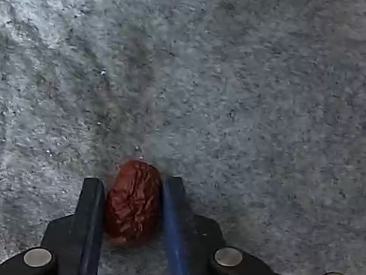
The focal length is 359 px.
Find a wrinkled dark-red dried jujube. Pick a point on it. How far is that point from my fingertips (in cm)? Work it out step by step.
Where the fingertips would meet: at (130, 187), depth ≈ 13.1 cm
Wrinkled dark-red dried jujube: at (133, 203), depth ≈ 11.0 cm
Ahead = object depth − fingertip depth = 11.0 − 13.1 = -2.1 cm
Right of the fingertips ≈ 0.1 cm
Down from the fingertips ≈ 0.0 cm
Straight-line distance = √(ahead² + right² + down²) = √((-2.1)² + 0.1² + 0.0²) = 2.1 cm
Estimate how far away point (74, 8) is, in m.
0.14
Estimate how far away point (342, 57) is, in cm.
14.1
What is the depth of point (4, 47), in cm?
13.4
